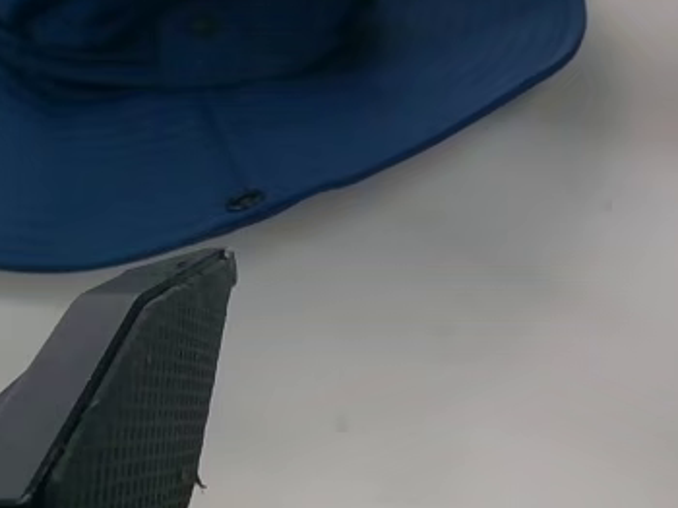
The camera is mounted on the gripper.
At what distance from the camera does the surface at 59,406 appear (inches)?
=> 2.6 inches.
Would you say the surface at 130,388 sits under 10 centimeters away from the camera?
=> Yep.
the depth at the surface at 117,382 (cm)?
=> 7.0 centimeters.
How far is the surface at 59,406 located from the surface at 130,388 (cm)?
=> 0.7 centimeters.
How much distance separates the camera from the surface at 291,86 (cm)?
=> 25.1 centimeters.
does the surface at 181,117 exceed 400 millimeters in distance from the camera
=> Nope.
